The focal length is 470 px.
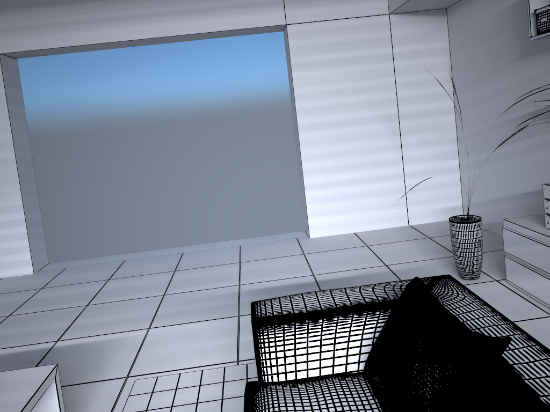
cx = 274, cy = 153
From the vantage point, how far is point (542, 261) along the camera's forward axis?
2.78 metres

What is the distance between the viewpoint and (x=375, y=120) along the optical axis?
4.93 meters

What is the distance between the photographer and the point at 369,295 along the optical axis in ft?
6.29

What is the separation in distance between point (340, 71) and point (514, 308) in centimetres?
280

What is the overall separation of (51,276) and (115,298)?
1230mm

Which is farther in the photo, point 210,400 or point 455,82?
point 455,82

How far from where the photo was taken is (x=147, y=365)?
2.67 meters

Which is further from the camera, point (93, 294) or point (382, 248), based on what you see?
point (382, 248)

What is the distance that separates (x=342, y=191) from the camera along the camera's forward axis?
496cm

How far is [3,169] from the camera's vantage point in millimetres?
4712

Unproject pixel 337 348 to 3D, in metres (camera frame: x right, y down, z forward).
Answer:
(0.24, 0.76, 1.83)

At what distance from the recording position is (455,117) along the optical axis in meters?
4.98

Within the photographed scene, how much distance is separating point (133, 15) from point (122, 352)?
319 cm

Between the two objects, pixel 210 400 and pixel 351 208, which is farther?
pixel 351 208

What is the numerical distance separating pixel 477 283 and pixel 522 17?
2040mm

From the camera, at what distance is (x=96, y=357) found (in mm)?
2846

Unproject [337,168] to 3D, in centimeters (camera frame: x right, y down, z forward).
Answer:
(65, 15, 494)

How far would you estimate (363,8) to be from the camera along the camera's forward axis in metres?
4.84

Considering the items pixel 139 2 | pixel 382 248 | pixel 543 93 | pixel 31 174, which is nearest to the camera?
pixel 543 93

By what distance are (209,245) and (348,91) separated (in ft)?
7.29

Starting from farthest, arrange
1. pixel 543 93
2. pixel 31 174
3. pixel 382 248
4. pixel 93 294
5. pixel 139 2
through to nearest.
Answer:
pixel 31 174 → pixel 139 2 → pixel 382 248 → pixel 93 294 → pixel 543 93

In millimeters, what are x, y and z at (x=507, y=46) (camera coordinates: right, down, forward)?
(1907, -880, 3887)

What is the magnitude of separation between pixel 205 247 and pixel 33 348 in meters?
2.22
